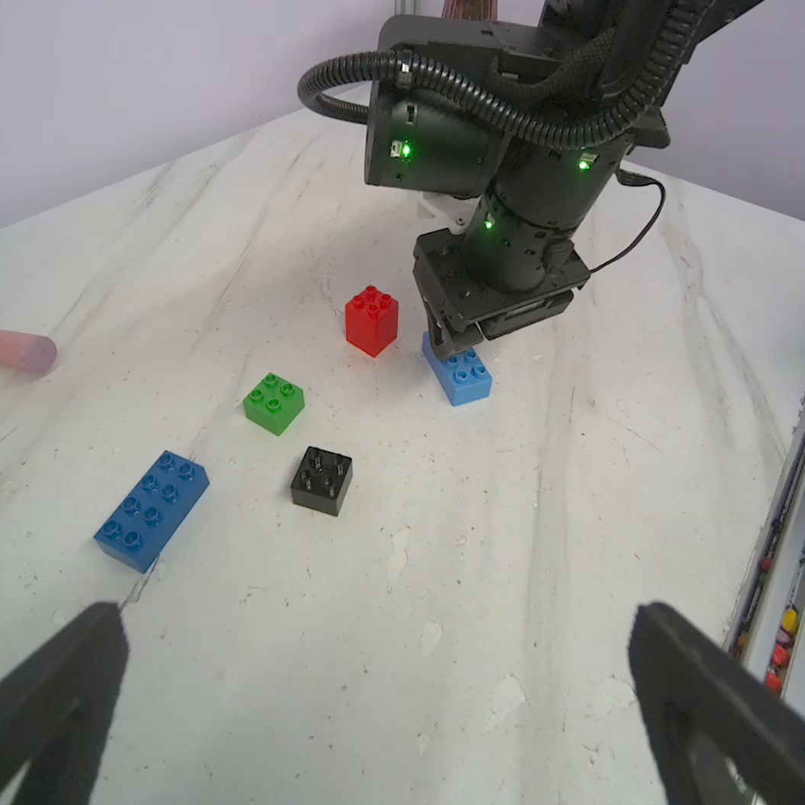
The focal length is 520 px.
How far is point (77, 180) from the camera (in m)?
0.621
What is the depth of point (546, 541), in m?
0.331
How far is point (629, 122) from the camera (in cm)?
21.6
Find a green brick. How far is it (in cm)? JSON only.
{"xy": [277, 399], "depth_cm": 38.1}
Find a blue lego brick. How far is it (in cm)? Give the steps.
Pixel: (134, 536)
Endpoints: (130, 492), (178, 527)
Size in pixels = √((178 - 130)² + (527 - 492)²) = 59 px
True size ≈ 3.7 cm
Distance from the camera = focal length × true size / size in pixels = 520 × 3.7 / 59 = 32.6 cm
